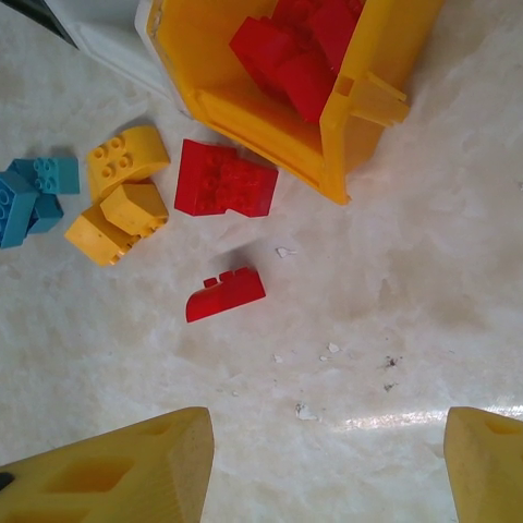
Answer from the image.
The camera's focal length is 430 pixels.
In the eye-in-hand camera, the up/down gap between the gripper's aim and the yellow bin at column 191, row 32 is 8.6 centimeters up.
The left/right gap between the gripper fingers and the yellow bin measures 7.2 centimeters to the left.
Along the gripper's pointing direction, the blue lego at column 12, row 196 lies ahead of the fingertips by 29.3 centimeters.
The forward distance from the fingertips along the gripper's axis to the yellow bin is 18.9 centimeters.
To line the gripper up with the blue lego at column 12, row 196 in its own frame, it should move 27.4 centimeters to the left and 3.4 centimeters down.
